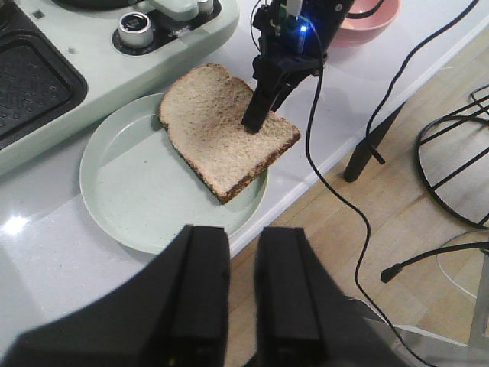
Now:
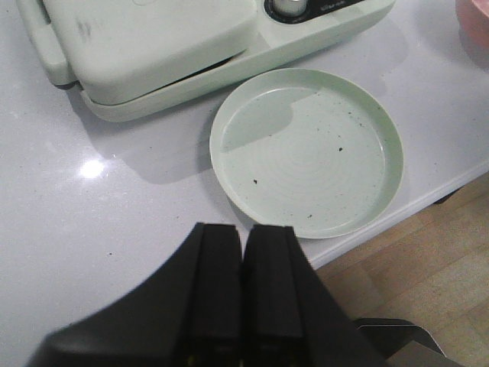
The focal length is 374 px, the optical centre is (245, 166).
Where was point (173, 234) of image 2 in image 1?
[57, 282]
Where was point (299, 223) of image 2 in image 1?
hidden
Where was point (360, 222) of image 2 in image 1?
[238, 226]
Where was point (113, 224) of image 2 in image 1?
out of view
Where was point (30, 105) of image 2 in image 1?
out of view
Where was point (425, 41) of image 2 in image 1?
hidden
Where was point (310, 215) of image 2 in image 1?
hidden
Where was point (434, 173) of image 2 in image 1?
[300, 166]
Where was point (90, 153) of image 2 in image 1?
out of view
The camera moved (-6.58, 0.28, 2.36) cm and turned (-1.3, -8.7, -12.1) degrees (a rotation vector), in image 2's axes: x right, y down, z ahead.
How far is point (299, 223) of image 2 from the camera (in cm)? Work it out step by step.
In image 1: hidden, so can't triangulate
Depth: about 33.8 cm
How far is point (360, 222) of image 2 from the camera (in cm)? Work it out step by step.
In image 1: (238, 226)
Lens distortion: small
Without the rotation = (238, 226) rotated by (1.3, 8.7, 12.1) degrees = (283, 221)
Shift in x = 283 - 360 = -77 px
Pixels from centre = 283 - 245 = 38 px
Depth = (focal length * move right - pixels from centre * move ahead) / shift = (374 * (-6.58) - 38 * 2.36) / (-77) = (-2460.92 - 89.68) / (-77) = -2550.6 / (-77) = 33.1 cm
